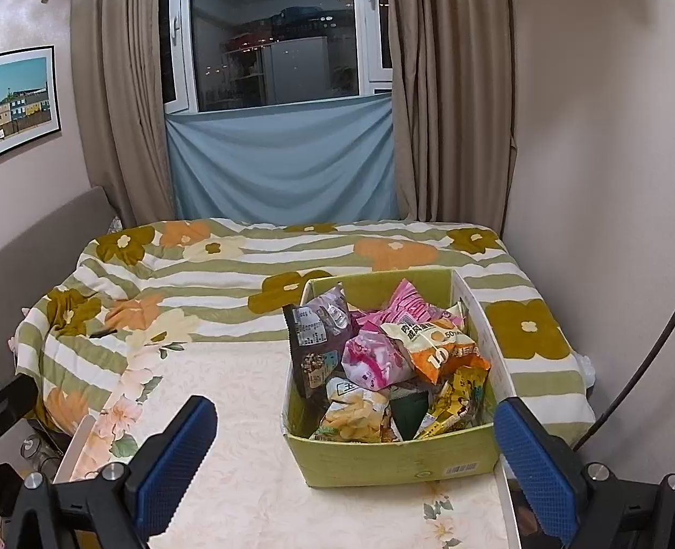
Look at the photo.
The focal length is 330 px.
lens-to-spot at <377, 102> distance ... 1.47 meters
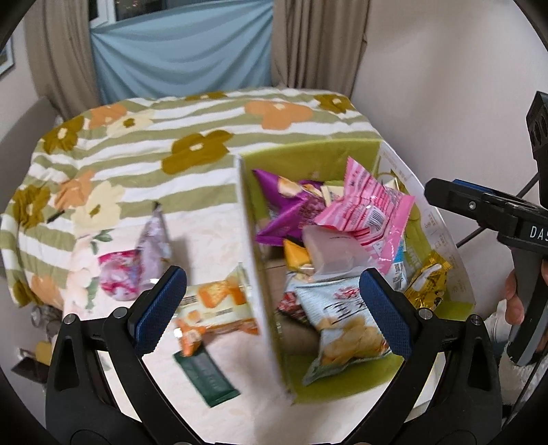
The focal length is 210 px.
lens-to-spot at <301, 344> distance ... 0.24 meters
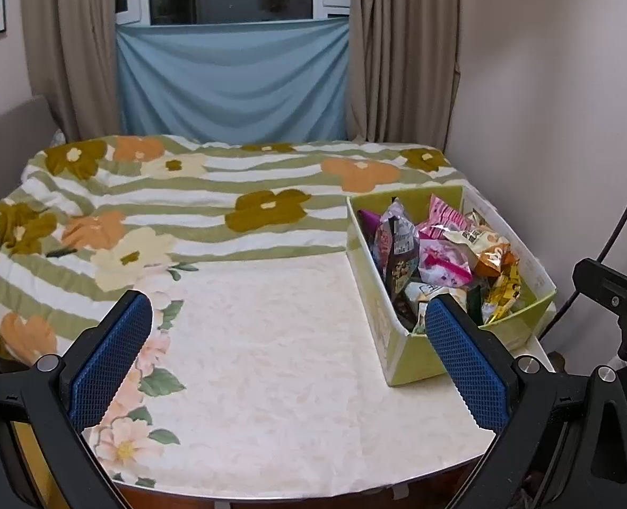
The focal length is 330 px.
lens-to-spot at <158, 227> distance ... 0.96 meters
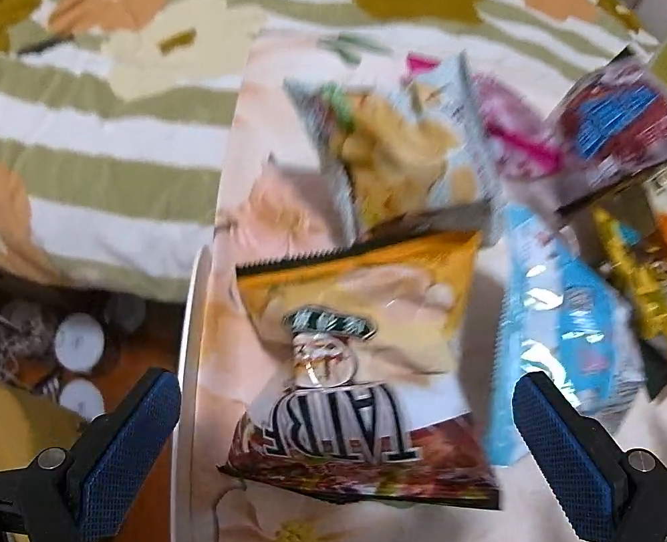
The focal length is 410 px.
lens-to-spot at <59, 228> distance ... 0.46 meters
